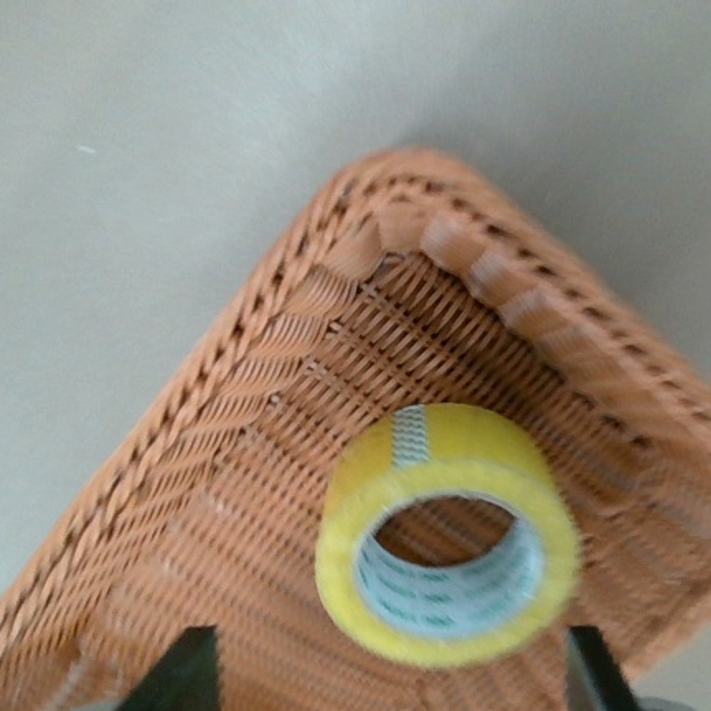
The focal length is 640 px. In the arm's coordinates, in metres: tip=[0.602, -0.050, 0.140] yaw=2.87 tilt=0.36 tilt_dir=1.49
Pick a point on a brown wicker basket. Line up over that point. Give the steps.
Brown wicker basket: at (233, 477)
Spot straight below the gripper: (388, 453)
Error right in the picture ≈ -0.074 m
Error up in the picture ≈ -0.032 m
Picture right, in the arm's axes = (cos(yaw), sin(yaw)) = (cos(2.87), sin(2.87)) = (-0.963, 0.268)
Picture up, in the arm's axes = (-sin(yaw), cos(yaw)) = (-0.268, -0.963)
Move = error right × picture right + error up × picture up = -0.074 × (-0.963, 0.268) + (-0.032) × (-0.268, -0.963) = (0.080, 0.011) m
New position = tip + move = (0.602, -0.050) + (0.080, 0.011) = (0.682, -0.039) m
Length of the move = √(0.080² + 0.011²) = 0.081 m
Lined up before the move (within 0.02 m)? 0.081 ≥ 0.02, so no
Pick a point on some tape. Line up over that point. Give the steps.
Tape: at (449, 538)
Spot straight below the gripper: (388, 453)
Error right in the picture ≈ 0.028 m
Error up in the picture ≈ -0.077 m
Picture right, in the arm's axes = (cos(yaw), sin(yaw)) = (cos(2.87), sin(2.87)) = (-0.963, 0.268)
Picture up, in the arm's axes = (-sin(yaw), cos(yaw)) = (-0.268, -0.963)
Move = error right × picture right + error up × picture up = 0.028 × (-0.963, 0.268) + (-0.077) × (-0.268, -0.963) = (-0.006, 0.082) m
New position = tip + move = (0.602, -0.050) + (-0.006, 0.082) = (0.596, 0.032) m
Length of the move = √((-0.006)² + 0.082²) = 0.082 m
Lined up before the move (within 0.02 m)? 0.082 ≥ 0.02, so no
